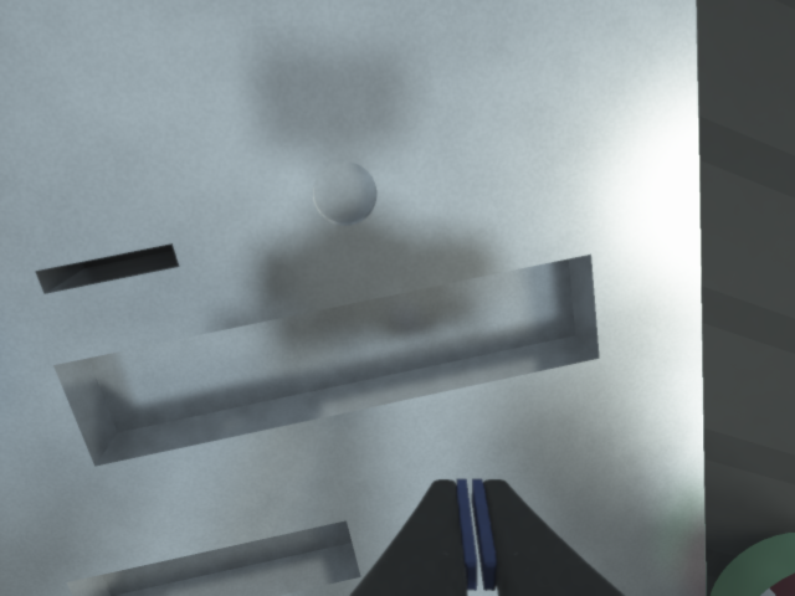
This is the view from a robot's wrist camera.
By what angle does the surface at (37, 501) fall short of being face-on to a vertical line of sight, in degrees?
0 degrees
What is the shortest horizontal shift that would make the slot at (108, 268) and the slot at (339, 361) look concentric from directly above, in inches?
2 inches
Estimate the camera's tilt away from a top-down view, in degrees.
19 degrees
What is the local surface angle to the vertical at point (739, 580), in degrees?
0 degrees
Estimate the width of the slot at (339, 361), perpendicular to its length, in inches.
1 inch
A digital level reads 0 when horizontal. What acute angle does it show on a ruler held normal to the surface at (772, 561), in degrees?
0 degrees
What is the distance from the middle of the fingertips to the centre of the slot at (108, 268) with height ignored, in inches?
3 inches
